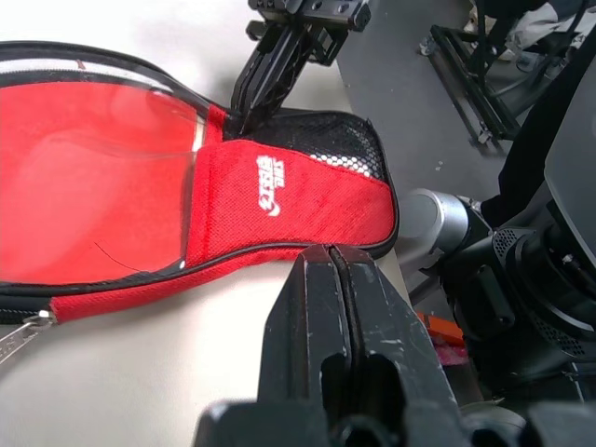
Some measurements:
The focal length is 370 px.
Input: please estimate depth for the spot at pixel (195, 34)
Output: 32 centimeters
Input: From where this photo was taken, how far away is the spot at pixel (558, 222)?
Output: 26 centimeters
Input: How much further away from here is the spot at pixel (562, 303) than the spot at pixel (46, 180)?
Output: 7 centimeters
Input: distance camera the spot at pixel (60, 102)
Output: 21 centimeters
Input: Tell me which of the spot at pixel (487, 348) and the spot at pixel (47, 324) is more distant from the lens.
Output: the spot at pixel (487, 348)
